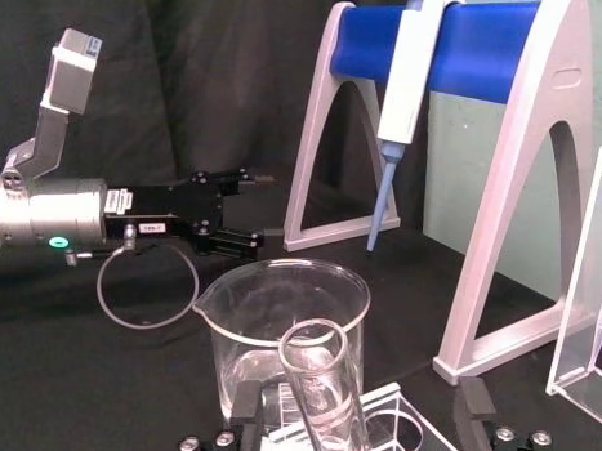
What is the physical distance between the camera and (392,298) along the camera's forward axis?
513 mm

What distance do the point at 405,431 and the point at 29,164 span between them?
0.332 meters

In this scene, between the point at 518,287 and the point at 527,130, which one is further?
the point at 518,287

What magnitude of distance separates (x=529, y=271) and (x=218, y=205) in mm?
653

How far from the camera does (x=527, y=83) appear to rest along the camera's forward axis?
32.3 cm

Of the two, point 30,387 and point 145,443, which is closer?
point 145,443

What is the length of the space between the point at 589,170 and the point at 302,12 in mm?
631

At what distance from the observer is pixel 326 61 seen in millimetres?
556

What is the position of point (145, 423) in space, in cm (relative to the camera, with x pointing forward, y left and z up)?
(36.0, 11.0, -14.1)

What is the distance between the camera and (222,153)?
3.001 ft

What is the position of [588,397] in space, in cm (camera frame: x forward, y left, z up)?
(35.7, -21.0, -12.6)

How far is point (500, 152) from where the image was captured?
340 mm

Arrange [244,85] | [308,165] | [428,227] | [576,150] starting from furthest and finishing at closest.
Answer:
[428,227], [244,85], [308,165], [576,150]

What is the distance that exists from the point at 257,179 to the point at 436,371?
24.0cm

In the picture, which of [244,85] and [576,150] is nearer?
[576,150]

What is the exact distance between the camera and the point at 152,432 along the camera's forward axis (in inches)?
13.85

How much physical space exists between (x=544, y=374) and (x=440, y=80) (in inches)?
9.86

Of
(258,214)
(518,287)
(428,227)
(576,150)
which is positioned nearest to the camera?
(576,150)

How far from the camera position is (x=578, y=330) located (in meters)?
0.348

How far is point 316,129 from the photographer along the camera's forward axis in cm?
57.4

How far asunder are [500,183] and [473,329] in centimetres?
11.3

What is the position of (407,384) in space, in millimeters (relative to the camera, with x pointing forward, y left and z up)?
(396, -85, -126)

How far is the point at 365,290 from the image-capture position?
28.3 centimetres
